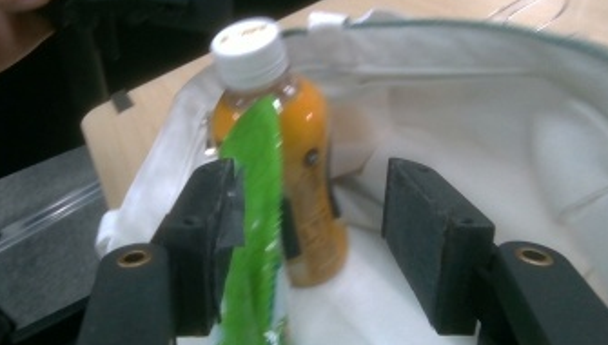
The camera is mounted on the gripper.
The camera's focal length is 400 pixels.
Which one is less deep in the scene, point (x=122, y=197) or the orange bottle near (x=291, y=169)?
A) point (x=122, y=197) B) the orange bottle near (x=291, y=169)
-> B)
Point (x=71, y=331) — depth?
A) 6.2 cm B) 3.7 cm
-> A)
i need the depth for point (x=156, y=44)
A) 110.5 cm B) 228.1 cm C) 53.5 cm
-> A)
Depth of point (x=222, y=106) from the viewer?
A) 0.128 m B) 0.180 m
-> B)
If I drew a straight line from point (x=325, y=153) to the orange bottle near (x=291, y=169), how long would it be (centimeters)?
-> 2.0 cm
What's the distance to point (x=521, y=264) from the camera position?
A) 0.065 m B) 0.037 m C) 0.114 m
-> A)
